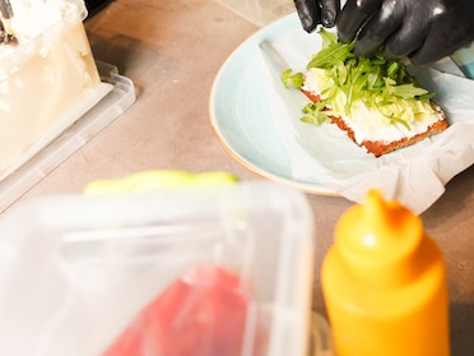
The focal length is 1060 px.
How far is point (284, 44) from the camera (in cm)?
100.3
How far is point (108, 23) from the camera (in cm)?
106.9
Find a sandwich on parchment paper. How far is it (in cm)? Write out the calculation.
Position in the image: (366, 97)
Endpoints: (287, 69), (440, 132)
Size in the image = √((440 - 287)² + (132 - 69)²) = 165 px
True size ≈ 14.2 cm
Distance from the camera = focal length × true size / size in the image = 1060 × 14.2 / 165 = 91.2 cm
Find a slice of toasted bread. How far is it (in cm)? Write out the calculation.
Position in the image: (386, 140)
Endpoints: (302, 92), (445, 129)
Size in the image = √((445 - 302)² + (129 - 92)²) = 148 px
True size ≈ 12.5 cm
Distance from the camera = focal length × true size / size in the image = 1060 × 12.5 / 148 = 89.5 cm
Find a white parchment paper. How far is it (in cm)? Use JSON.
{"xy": [409, 162], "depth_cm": 84.5}
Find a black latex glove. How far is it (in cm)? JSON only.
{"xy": [447, 0], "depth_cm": 85.7}
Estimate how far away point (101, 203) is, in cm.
65.5
